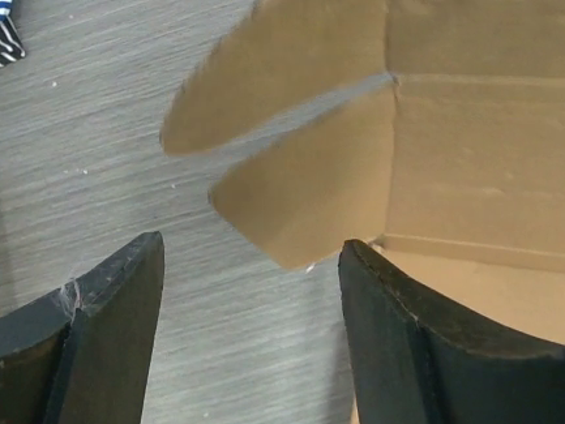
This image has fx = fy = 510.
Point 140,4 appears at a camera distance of 370 millimeters.
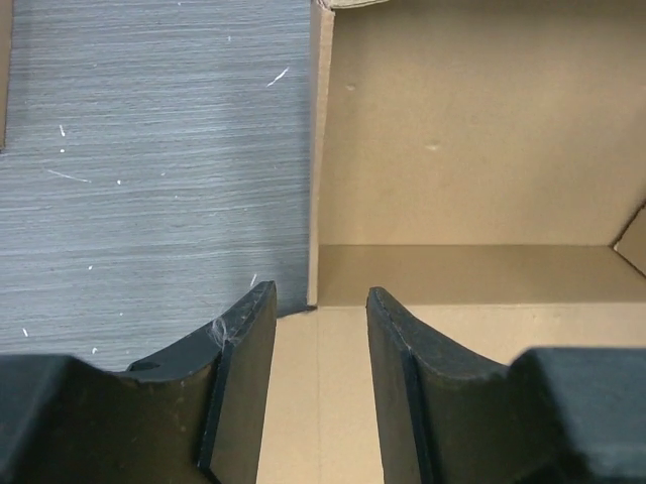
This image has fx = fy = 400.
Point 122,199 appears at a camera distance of 322 millimeters.
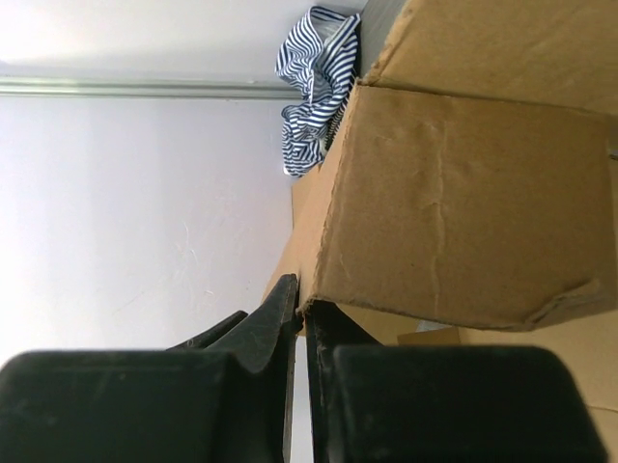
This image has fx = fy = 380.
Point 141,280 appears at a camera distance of 792 millimeters.
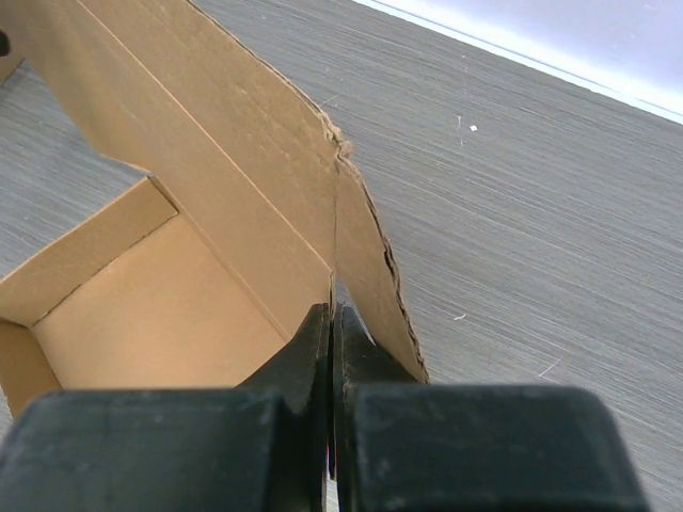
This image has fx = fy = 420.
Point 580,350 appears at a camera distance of 388 millimeters.
